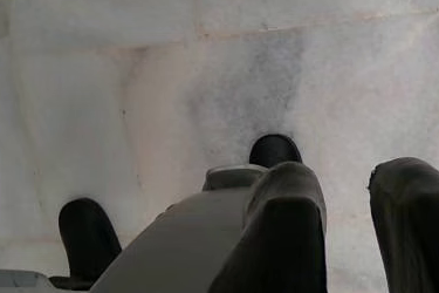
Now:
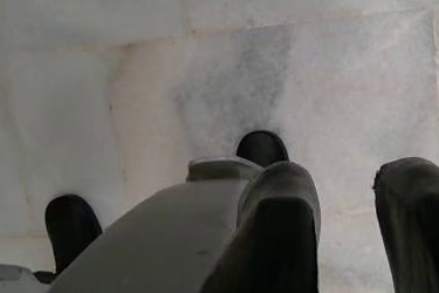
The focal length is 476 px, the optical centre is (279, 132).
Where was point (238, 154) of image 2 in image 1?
[251, 158]
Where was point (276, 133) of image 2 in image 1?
[290, 136]
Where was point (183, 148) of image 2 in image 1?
[196, 152]
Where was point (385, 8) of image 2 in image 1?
[399, 11]
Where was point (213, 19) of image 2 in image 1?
[226, 22]
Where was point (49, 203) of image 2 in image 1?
[63, 207]
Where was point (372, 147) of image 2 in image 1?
[387, 150]
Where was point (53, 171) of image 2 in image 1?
[65, 175]
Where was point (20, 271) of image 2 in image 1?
[36, 277]
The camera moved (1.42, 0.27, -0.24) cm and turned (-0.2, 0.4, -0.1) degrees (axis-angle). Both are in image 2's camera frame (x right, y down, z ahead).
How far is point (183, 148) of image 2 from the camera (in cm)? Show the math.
Match in image 1: (196, 152)
Lens distortion: small
With the camera's turn undone = (196, 152) rotated by (0.2, -0.4, 0.1) degrees = (193, 150)
Parallax in x = 193 − 183 = 10 px
Pixels from centre = 193 − 279 = -86 px
Depth = (focal length × move right − pixels from centre × move ahead) ÷ parallax = (476 × 1.42 − (-86) × (-0.24)) ÷ 10 = (675.92 − 20.64) ÷ 10 = 655.28 ÷ 10 = 65.5 cm
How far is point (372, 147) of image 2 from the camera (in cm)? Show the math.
Match in image 1: (387, 150)
Lens distortion: small
With the camera's turn undone = (387, 150) rotated by (0.2, -0.4, 0.1) degrees = (383, 148)
Parallax in x = 383 − 372 = 11 px
Pixels from centre = 383 − 279 = 104 px
Depth = (focal length × move right − pixels from centre × move ahead) ÷ parallax = (476 × 1.42 − 104 × (-0.24)) ÷ 11 = (675.92 − (-24.96)) ÷ 11 = 700.88 ÷ 11 = 63.7 cm
